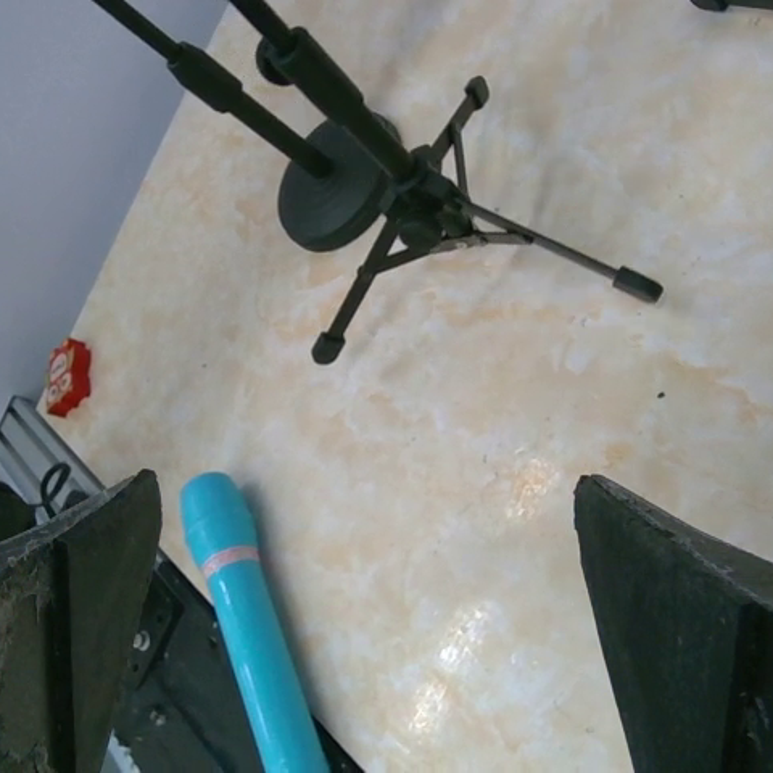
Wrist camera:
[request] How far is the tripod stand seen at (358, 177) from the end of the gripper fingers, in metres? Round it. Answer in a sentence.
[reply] The Euclidean distance from the gripper fingertips to the tripod stand seen at (358, 177) is 0.37 m.
